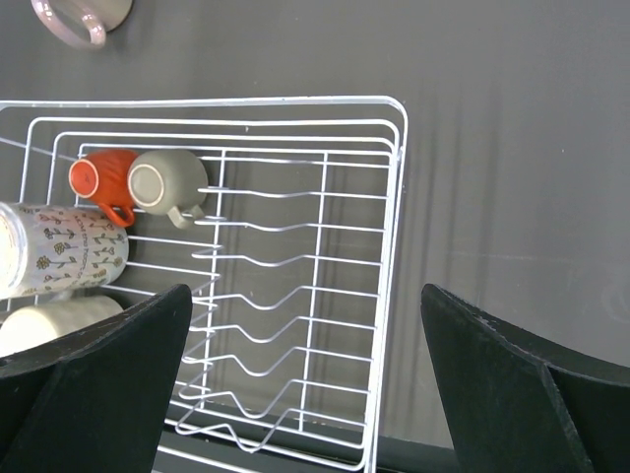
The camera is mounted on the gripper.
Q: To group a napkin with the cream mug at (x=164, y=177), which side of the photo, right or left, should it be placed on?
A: left
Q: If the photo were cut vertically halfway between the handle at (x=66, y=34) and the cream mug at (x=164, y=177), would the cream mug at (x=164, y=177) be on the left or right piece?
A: right
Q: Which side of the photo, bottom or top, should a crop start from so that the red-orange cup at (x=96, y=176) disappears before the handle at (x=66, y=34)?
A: bottom
